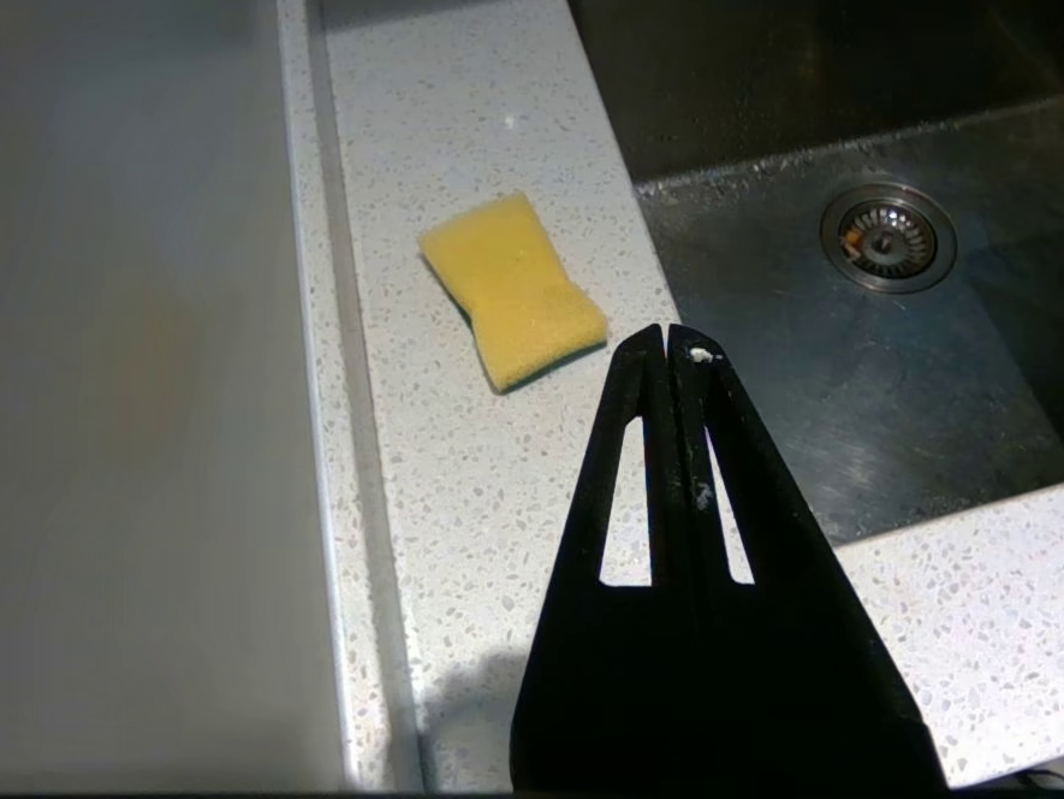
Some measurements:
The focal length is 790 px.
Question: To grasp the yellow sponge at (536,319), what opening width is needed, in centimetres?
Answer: It's about 4.9 centimetres across.

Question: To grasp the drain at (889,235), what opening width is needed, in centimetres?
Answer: It's about 11.3 centimetres across.

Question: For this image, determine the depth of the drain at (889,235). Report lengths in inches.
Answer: Roughly 25.9 inches from the viewpoint.

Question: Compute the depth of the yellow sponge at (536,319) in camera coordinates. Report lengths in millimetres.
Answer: Close to 353 millimetres.

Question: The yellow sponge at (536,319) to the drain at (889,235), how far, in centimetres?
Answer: It comes to 41.5 centimetres.

